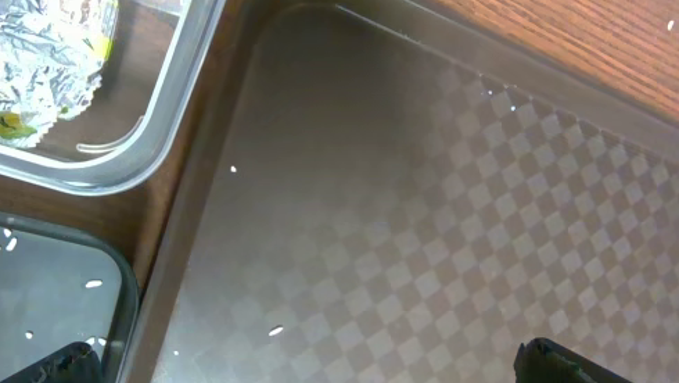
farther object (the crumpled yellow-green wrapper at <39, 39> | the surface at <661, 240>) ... surface at <661, 240>
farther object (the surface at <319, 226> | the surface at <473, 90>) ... surface at <473, 90>
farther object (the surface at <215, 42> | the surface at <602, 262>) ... surface at <602, 262>
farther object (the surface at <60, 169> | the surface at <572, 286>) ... surface at <572, 286>
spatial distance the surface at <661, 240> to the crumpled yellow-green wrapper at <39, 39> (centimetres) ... 35.6
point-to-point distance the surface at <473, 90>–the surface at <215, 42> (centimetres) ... 13.8
